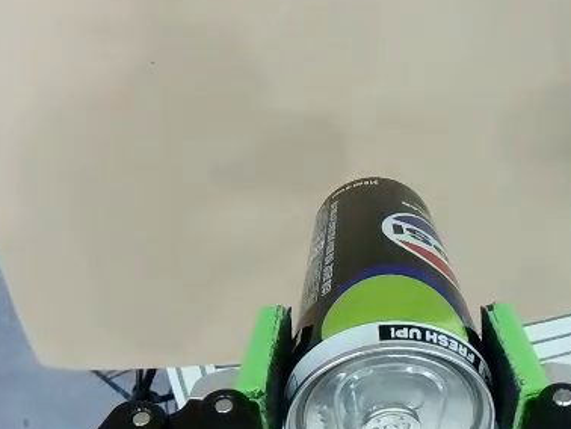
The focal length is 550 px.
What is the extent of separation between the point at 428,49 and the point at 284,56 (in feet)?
0.32

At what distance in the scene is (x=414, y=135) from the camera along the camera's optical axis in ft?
1.22

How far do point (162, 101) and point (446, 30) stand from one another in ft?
0.66

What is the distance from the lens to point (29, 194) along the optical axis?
1.316ft

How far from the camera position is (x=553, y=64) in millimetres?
349

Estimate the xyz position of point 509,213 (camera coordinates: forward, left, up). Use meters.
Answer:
(0.393, -0.170, -0.002)

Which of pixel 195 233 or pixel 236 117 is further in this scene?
pixel 195 233

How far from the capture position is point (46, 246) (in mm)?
418

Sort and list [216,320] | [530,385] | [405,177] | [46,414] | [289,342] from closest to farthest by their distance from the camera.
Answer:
[530,385] → [289,342] → [405,177] → [216,320] → [46,414]

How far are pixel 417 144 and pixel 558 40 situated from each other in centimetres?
12.8

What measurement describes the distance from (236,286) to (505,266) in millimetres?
212

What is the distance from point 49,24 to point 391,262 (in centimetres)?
32.1

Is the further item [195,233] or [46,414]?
[46,414]

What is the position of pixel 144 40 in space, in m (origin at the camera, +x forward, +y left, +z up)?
(0.354, 0.098, 0.118)

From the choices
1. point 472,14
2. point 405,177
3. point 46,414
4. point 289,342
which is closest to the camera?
point 289,342

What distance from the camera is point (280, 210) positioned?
398mm

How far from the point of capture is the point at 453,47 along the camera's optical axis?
349 millimetres

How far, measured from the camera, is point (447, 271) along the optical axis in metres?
0.15

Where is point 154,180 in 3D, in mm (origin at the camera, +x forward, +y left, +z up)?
(392, 95, 24)

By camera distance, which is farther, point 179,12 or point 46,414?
point 46,414

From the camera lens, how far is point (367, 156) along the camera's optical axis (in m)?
0.38

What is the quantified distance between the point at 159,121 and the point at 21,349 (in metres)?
1.47

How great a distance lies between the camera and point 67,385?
158.8 cm
